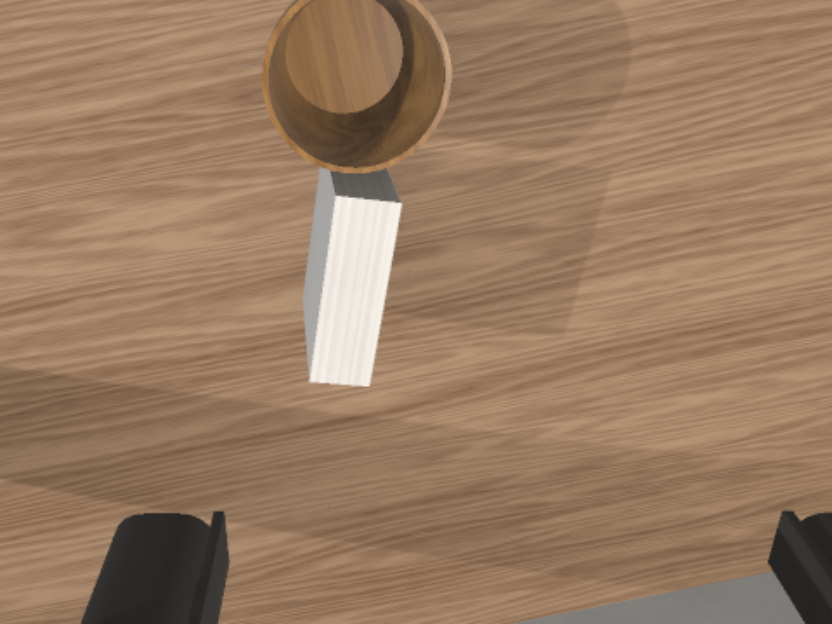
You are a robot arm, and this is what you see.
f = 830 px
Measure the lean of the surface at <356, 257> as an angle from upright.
90 degrees
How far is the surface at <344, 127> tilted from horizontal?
80 degrees
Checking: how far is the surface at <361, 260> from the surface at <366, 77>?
9.2 cm
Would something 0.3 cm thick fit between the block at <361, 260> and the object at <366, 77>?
yes
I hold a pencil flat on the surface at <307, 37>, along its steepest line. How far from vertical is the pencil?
90 degrees
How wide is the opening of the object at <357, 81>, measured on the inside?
6.5 cm
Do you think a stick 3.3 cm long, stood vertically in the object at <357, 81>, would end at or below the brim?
yes
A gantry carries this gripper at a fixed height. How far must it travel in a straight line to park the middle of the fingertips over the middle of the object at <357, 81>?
1.8 cm
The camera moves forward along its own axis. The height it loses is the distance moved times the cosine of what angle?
28 degrees
